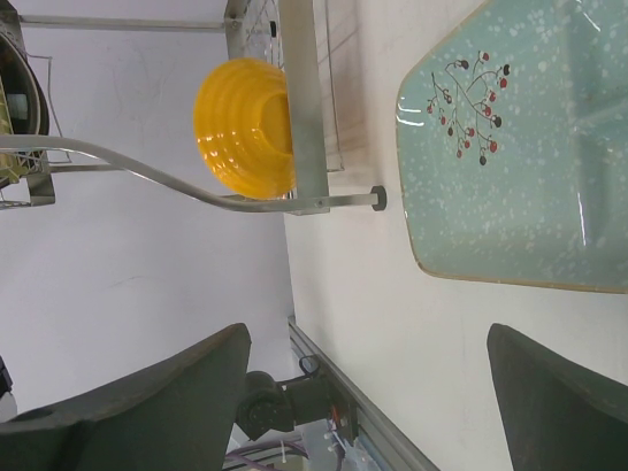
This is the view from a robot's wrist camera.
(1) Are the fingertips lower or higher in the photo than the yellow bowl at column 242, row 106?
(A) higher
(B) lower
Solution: (B) lower
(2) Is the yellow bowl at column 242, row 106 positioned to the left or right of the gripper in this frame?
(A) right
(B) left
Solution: (B) left
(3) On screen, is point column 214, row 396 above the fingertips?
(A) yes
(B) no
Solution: (B) no
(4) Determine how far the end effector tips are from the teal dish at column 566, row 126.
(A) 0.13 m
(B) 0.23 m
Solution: (A) 0.13 m
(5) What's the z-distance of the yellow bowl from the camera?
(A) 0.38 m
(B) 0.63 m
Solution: (A) 0.38 m
